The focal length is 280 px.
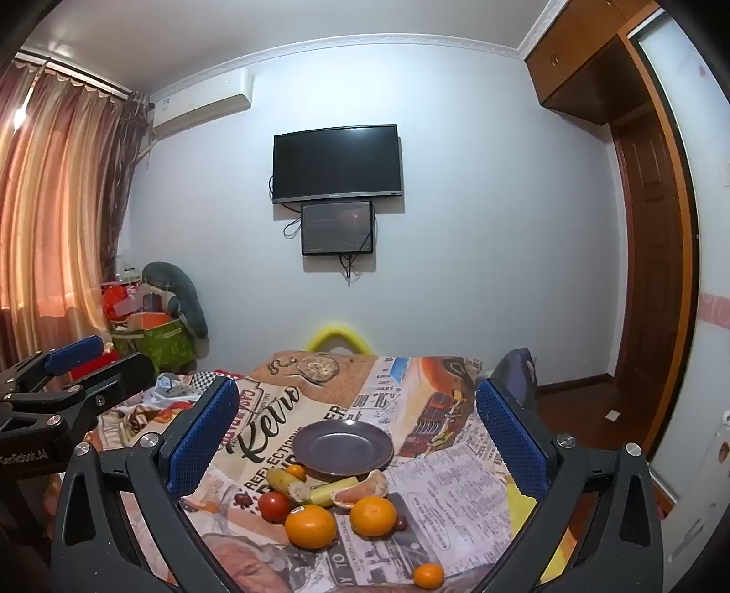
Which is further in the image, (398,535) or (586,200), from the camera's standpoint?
(586,200)

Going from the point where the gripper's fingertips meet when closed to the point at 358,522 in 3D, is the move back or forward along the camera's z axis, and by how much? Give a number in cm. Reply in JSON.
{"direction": "forward", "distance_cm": 16.3}

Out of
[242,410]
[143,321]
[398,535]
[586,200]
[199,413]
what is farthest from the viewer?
[586,200]

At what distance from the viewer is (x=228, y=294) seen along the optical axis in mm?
1654

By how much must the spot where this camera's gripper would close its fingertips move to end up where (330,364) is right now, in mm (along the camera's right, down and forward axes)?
(-84, 156, 735)

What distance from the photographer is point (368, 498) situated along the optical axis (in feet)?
1.072

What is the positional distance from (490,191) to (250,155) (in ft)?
4.878

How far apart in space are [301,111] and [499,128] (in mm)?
1250

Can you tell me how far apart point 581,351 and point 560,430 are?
26.66 inches

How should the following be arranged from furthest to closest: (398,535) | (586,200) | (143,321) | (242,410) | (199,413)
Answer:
(586,200), (143,321), (242,410), (398,535), (199,413)

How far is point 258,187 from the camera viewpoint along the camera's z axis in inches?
60.94

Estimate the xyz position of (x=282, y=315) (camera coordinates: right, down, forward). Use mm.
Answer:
(-445, 81, 1648)

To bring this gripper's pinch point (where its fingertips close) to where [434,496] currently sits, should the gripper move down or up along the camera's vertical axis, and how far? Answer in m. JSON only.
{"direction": "down", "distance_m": 0.271}

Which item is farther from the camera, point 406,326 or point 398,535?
point 406,326

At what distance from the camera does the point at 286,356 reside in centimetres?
87.3

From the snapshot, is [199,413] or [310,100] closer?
[199,413]

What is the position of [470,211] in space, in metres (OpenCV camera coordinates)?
(0.650, -0.521, 1.472)

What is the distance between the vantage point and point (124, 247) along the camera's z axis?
164.5 cm

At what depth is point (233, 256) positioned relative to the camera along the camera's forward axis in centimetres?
161.8

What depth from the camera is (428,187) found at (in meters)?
1.473

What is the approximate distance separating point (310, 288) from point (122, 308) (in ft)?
3.975

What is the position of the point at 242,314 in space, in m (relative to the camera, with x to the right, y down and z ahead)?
(-0.714, 0.074, 1.666)

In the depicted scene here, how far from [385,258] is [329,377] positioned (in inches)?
35.96

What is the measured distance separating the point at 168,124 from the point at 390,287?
2.018m

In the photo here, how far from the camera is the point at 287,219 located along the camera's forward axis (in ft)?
5.133

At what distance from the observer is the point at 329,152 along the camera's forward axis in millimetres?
1419

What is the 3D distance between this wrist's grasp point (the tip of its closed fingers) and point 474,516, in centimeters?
37.0
